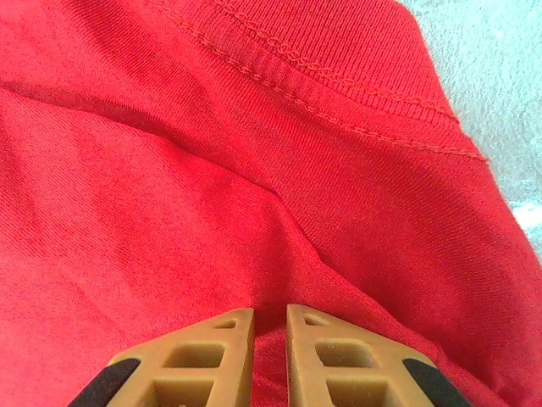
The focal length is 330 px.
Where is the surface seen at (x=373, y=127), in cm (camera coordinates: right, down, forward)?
(2.4, -1.7, 7.6)

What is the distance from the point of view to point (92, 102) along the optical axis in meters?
0.10

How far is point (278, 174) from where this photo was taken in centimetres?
8.6

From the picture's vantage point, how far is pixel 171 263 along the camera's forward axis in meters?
0.09

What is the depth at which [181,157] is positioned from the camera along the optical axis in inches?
3.58

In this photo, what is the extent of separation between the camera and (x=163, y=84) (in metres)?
0.09

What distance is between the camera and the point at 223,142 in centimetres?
8.8

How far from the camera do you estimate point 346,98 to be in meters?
0.08

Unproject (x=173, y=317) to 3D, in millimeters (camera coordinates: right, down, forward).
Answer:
(-27, 33, 94)

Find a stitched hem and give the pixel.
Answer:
(339, 76)

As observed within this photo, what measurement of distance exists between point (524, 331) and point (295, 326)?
0.182ft

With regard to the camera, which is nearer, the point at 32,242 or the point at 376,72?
the point at 376,72

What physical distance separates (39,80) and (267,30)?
0.07 m

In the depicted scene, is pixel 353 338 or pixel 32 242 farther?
pixel 32 242

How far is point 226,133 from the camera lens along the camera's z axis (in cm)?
8.7

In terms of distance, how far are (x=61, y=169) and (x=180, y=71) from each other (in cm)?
4.4

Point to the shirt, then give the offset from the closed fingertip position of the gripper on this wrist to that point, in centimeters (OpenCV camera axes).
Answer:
(279, 211), offset (0.2, -3.1, -0.6)

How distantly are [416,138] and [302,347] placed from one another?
5.2cm
